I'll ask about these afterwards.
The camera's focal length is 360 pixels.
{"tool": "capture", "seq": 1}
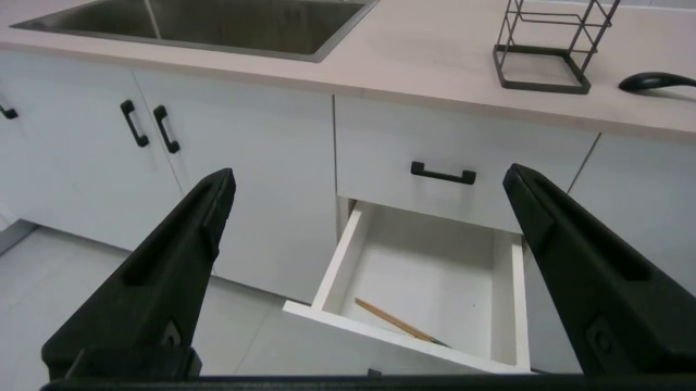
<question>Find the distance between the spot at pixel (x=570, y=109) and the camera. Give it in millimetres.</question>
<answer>470</answer>
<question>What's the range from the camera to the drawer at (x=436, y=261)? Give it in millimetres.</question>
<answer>789</answer>
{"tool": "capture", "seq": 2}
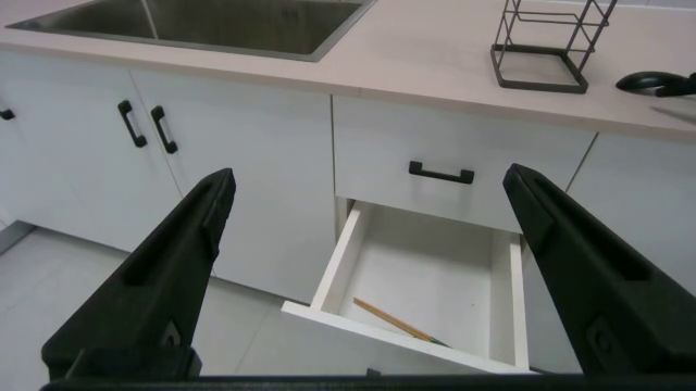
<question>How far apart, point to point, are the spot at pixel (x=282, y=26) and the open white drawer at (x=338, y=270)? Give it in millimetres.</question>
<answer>665</answer>
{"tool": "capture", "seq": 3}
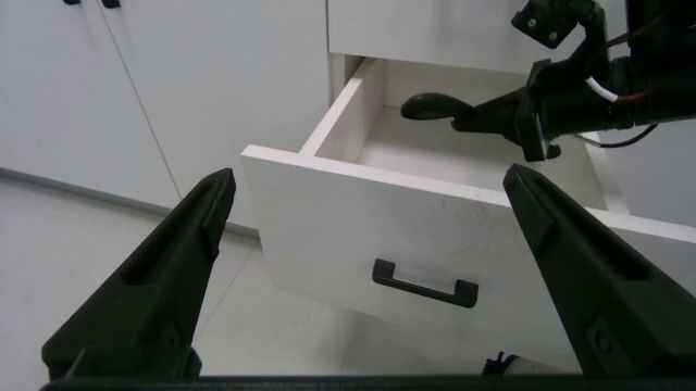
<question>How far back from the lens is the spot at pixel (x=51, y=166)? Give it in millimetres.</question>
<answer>884</answer>
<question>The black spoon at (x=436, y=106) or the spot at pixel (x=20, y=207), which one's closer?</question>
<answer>black spoon at (x=436, y=106)</answer>
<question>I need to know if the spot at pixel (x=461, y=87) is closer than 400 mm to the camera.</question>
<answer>No.</answer>
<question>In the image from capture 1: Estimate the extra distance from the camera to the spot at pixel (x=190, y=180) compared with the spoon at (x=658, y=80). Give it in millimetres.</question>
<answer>295</answer>
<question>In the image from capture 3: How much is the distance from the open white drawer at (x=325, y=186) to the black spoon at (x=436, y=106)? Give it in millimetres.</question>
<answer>136</answer>
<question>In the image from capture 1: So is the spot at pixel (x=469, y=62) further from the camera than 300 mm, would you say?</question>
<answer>Yes.</answer>
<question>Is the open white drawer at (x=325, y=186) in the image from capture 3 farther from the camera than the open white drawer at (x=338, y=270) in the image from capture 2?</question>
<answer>No.</answer>
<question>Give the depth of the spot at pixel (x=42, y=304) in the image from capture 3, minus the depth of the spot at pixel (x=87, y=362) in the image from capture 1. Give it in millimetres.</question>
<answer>720</answer>
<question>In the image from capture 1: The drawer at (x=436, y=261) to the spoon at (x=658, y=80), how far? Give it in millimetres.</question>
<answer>482</answer>
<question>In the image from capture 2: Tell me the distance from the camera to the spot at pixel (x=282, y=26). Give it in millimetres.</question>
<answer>924</answer>
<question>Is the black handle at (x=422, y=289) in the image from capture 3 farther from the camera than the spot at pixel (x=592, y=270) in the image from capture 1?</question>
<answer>Yes.</answer>
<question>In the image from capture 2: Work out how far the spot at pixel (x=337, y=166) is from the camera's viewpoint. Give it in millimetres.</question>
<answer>641</answer>
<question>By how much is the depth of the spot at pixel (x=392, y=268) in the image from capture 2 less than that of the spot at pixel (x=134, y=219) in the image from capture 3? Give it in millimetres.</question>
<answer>175</answer>
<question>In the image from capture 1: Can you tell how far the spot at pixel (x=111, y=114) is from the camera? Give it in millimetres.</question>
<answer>730</answer>
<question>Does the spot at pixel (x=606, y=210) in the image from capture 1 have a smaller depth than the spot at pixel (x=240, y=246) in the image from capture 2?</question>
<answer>Yes.</answer>
